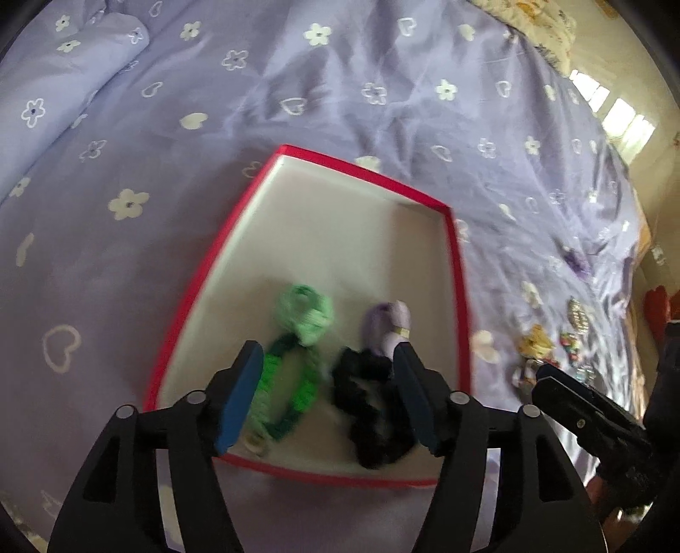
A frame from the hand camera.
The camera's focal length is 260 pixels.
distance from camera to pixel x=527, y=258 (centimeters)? 31.2 cm or so.
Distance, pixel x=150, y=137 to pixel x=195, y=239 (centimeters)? It comes to 18.2 cm.
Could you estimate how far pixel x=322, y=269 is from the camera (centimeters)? I'd say 22.1 cm.
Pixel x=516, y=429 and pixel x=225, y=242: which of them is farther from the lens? That's pixel x=225, y=242.
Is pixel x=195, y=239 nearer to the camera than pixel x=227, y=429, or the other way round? Pretty sure it's pixel x=227, y=429.
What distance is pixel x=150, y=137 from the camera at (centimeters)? Somewhere near 23.4 cm.
